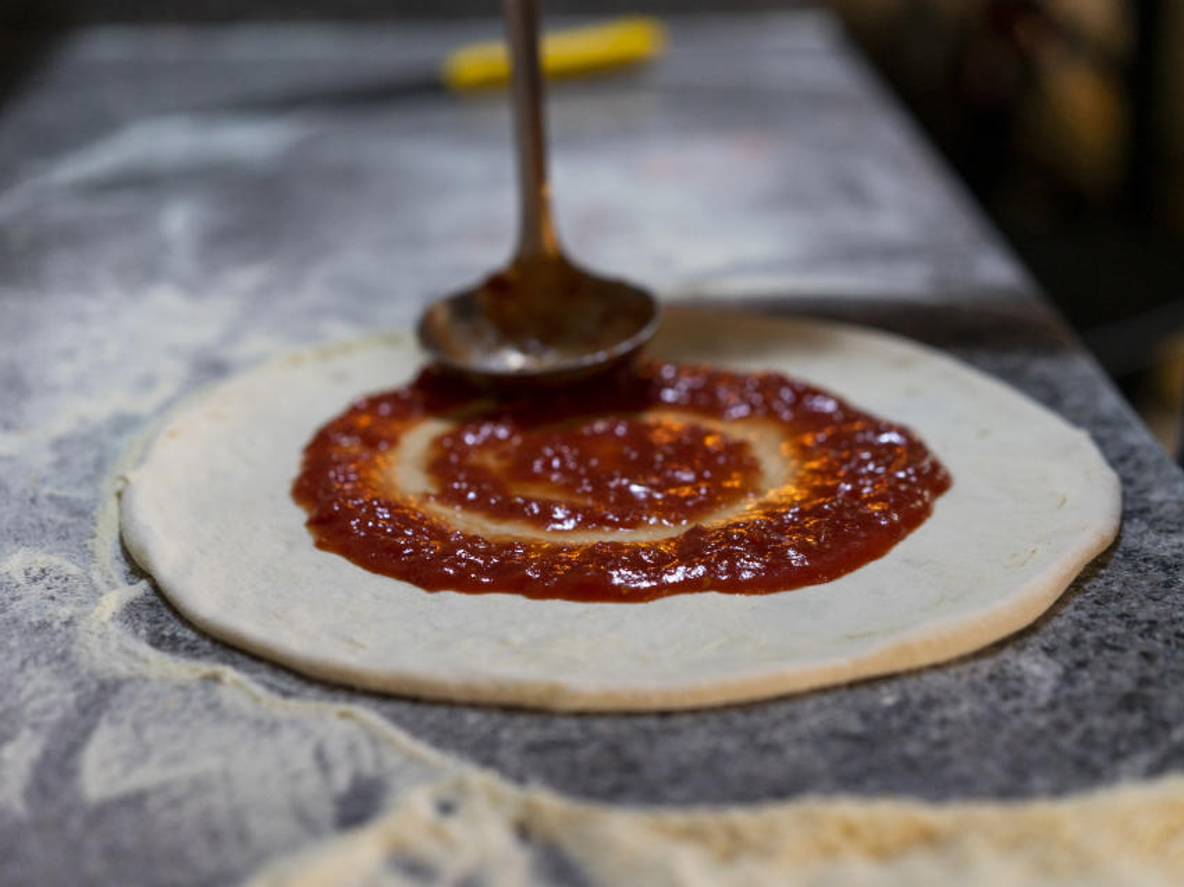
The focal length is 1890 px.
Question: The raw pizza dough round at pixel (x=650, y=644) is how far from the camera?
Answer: 20.8 in

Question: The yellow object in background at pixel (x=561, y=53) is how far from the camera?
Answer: 47.4 in

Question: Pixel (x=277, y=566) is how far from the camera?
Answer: 22.5 in

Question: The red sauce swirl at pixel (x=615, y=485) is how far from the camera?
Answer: 24.1 in

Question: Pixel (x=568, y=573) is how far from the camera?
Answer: 21.9 in

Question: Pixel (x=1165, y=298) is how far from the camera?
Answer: 44.6 in

